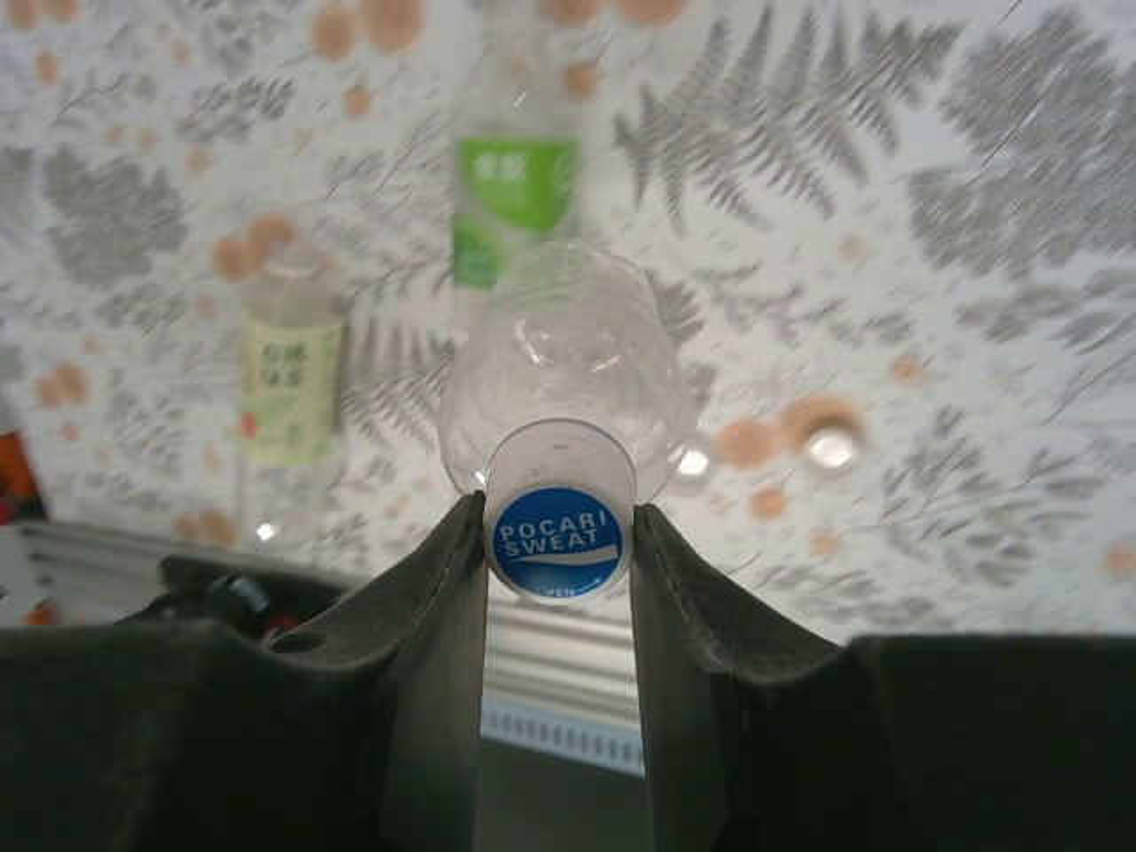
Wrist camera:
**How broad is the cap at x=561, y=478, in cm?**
2.6

